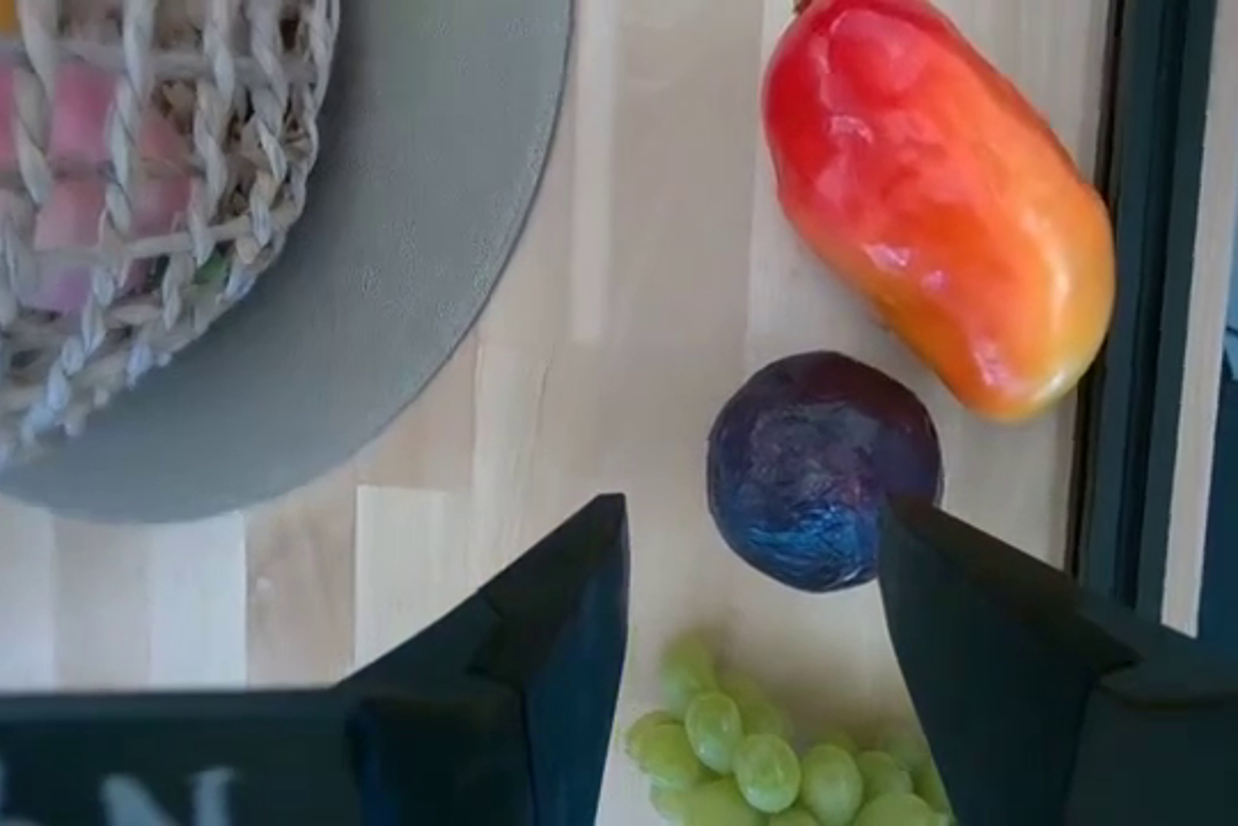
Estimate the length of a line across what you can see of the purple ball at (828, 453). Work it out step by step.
Real size: about 6.3 cm
Endpoints: (744, 561), (889, 378)
Size in the image = sqrt((889 - 744)^2 + (561 - 378)^2) = 233 px
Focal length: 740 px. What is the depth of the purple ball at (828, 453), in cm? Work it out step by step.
Distance = focal length * real size / size in the image = 740 * 6.3 / 233 = 20.0 cm
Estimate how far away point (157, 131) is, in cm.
19.6
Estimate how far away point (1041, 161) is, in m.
0.170
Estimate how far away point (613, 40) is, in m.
0.240
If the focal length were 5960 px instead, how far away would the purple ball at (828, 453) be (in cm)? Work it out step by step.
Distance = focal length * real size / size in the image = 5960 * 6.3 / 233 = 161.2 cm
